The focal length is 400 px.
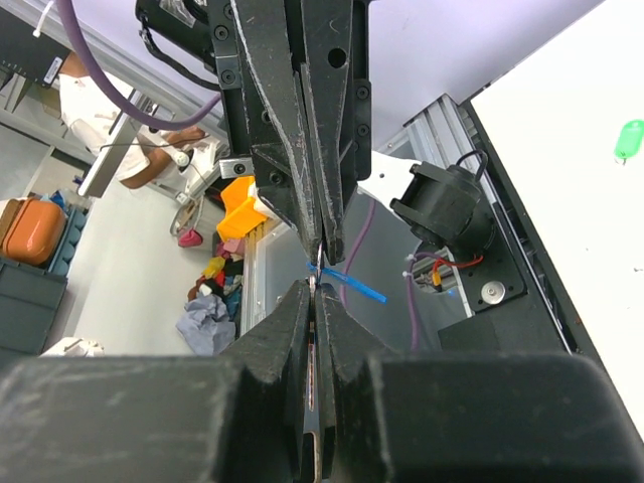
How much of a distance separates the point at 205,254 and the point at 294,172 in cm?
277.3

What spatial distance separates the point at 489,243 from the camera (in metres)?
0.499

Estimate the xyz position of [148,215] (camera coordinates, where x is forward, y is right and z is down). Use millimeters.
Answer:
(2638, -1146, -162)

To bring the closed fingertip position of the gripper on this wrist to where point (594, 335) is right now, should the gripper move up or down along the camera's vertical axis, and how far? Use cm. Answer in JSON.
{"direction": "down", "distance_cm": 7.7}

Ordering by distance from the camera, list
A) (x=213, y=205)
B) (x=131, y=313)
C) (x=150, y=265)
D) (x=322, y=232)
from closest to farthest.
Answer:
(x=322, y=232)
(x=131, y=313)
(x=150, y=265)
(x=213, y=205)

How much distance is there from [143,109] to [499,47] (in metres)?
0.675

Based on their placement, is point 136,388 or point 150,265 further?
point 150,265

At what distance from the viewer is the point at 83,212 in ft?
7.807

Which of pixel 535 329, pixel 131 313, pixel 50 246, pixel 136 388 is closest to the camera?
pixel 136 388

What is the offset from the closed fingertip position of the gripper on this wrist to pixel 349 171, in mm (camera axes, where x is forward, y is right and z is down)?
(50, 18, -53)

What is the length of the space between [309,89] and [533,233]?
16.74 inches

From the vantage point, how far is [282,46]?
155mm

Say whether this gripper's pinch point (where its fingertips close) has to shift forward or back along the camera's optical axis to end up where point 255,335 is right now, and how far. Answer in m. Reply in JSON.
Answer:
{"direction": "back", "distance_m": 0.058}

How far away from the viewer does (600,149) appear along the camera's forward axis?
45.9 centimetres

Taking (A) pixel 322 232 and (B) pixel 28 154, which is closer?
(A) pixel 322 232

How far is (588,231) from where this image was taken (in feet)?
1.426

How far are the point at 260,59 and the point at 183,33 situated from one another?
0.422 ft

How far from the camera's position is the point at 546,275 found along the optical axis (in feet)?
1.486

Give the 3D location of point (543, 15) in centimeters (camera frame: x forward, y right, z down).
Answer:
(58.6, 33.5, -33.6)

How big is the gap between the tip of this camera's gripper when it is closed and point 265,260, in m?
0.782

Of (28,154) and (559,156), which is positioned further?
(28,154)

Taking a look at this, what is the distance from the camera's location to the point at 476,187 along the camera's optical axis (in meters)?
0.430

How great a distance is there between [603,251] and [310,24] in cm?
41.3

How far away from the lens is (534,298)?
17.62 inches

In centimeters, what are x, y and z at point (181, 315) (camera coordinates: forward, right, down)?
(245.3, -85.8, 46.8)

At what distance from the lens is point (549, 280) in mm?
448

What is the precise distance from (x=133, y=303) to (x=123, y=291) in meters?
0.090
